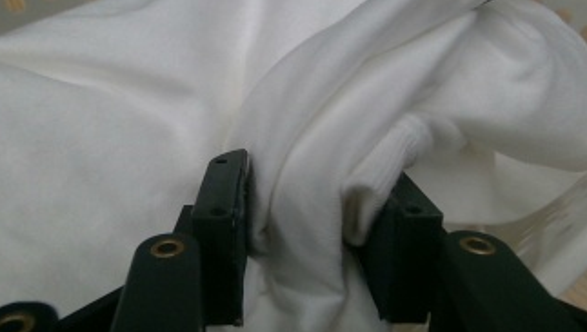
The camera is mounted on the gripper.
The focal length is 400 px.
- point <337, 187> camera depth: 0.082 metres.
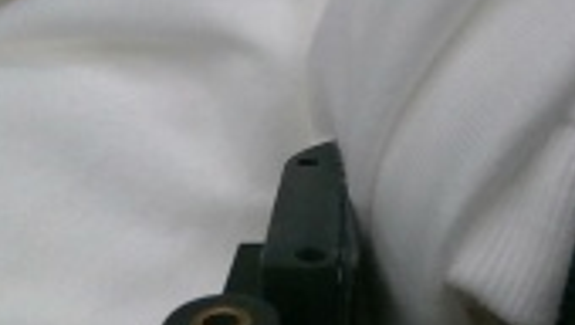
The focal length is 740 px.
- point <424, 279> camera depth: 0.078 metres.
